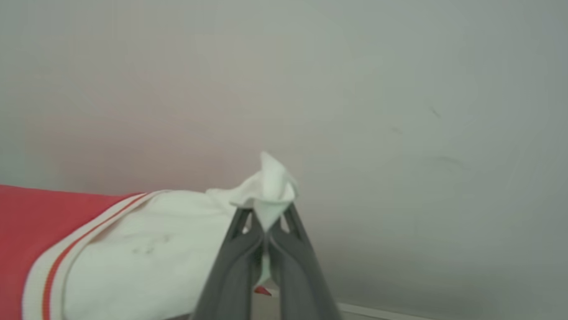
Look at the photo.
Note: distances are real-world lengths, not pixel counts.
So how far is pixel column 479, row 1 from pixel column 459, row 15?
0.6 in or so.
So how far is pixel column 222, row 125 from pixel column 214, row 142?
1.0 in or so.
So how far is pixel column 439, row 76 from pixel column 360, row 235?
8.1 in or so.
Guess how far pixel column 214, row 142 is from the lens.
13.3 in from the camera.
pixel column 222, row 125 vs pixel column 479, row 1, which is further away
Pixel column 222, row 125.
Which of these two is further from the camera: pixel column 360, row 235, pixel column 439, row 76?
The more distant is pixel column 360, row 235.
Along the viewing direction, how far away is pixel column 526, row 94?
Somewhere near 10.6 in.
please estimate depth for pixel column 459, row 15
I'd say 9.4 in.
